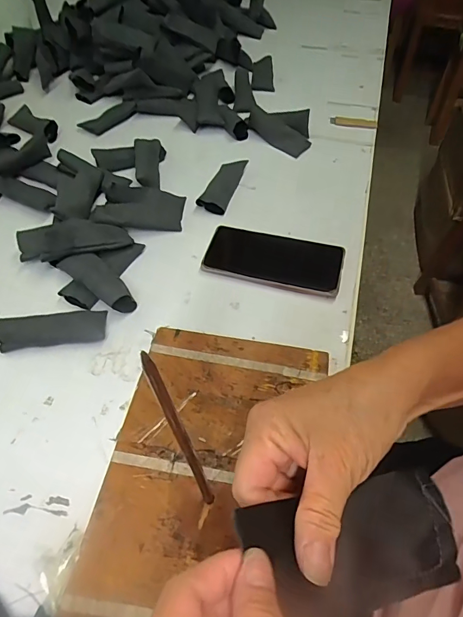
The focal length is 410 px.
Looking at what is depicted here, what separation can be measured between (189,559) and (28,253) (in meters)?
0.366

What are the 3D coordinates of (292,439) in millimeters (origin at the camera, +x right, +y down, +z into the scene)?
(31, 66, 208)

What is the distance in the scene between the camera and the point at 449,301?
129.9 cm

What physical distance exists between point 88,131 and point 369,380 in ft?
2.057

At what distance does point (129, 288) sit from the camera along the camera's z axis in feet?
1.567

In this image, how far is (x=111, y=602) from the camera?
0.296 metres

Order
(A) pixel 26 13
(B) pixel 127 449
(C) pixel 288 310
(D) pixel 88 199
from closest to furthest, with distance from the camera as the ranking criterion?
(B) pixel 127 449, (C) pixel 288 310, (D) pixel 88 199, (A) pixel 26 13

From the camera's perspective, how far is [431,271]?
1.426 m

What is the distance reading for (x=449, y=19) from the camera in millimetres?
1490

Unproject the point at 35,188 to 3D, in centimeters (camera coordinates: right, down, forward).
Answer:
(-27.1, -16.7, 57.6)

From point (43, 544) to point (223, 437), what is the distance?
0.161 m

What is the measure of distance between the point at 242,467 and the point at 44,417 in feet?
0.850

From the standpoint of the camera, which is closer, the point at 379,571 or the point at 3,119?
the point at 379,571

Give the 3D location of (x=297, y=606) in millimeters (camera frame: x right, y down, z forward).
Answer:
(29, 133, 186)

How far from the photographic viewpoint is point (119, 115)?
675 millimetres

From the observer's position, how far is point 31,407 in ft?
1.305

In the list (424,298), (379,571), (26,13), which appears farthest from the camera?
(424,298)

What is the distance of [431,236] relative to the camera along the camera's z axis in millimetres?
1356

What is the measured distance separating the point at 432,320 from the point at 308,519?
1.322 meters

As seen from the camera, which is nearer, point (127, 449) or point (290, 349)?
point (127, 449)

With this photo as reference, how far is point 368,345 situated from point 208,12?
3.242 ft

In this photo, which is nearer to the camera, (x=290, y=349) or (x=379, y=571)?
(x=379, y=571)

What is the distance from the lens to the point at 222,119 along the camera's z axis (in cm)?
66.6
